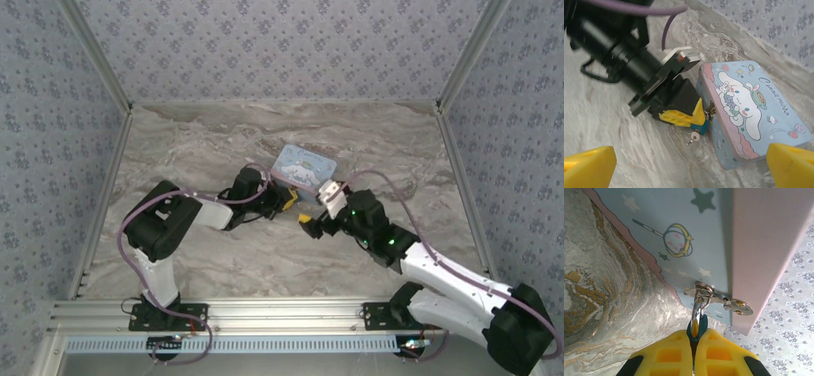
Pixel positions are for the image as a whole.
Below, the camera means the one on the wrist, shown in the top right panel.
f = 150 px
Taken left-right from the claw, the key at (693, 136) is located 0.6 cm to the right.
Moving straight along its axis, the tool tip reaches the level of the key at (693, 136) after 11.7 cm.
